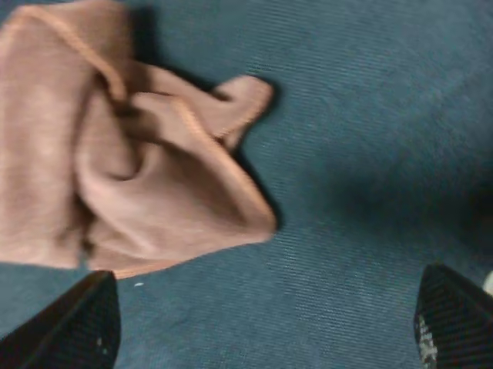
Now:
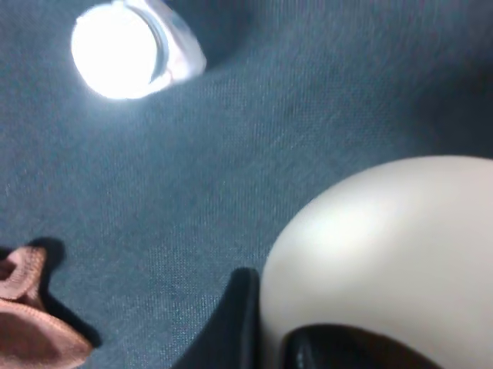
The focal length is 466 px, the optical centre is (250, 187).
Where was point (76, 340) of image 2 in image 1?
[264, 210]
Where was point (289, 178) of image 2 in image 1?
out of view
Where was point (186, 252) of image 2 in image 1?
[423, 127]
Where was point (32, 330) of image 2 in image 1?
[219, 184]
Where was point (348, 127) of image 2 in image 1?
out of view
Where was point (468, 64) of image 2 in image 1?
out of view
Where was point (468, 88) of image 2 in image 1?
out of view
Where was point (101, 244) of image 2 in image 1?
[323, 97]
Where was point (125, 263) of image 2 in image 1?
[344, 127]
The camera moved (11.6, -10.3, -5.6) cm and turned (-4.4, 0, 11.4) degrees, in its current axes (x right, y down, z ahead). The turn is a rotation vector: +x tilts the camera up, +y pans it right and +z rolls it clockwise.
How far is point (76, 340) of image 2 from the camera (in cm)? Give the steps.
Match in image 1: (264, 210)
Lens distortion: small
Corrected for the turn = (264, 210) rotated by (4.4, 0, -11.4) degrees = (265, 171)
Shift in x = 265 − 76 = 189 px
Pixels from centre = 265 − 250 = 15 px
Depth = (focal length × move right − pixels from centre × move ahead) ÷ shift = (466 × 11.6 − 15 × (-5.6)) ÷ 189 = (5405.6 − (-84)) ÷ 189 = 5489.6 ÷ 189 = 29.0 cm
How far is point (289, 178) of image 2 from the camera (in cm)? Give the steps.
Match in image 1: out of view, so can't triangulate
Estimated depth ≈ 26.7 cm
